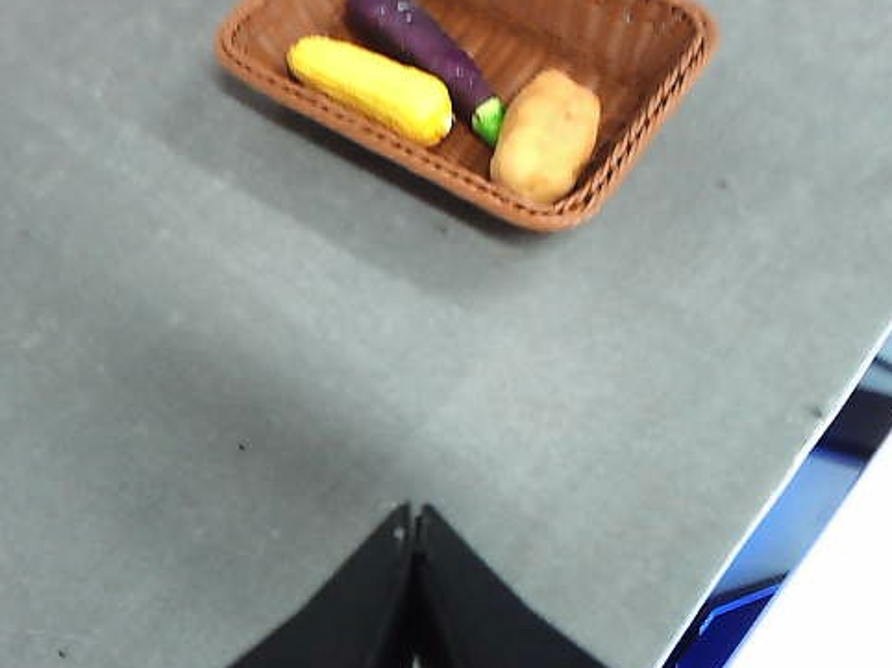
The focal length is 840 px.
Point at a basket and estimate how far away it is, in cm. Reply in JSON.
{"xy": [524, 6], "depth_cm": 58.1}
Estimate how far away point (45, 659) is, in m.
0.461
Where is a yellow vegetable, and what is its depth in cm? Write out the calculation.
Location: (406, 98)
Edge pixels: (295, 44), (453, 123)
Size in the image = √((453 − 295)² + (123 − 44)²) = 177 px
Physical size ≈ 12.0 cm
Depth = focal length × physical size ÷ size in the image = 840 × 12.0 ÷ 177 = 56.9 cm
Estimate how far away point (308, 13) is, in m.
0.591
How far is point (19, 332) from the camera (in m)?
0.554
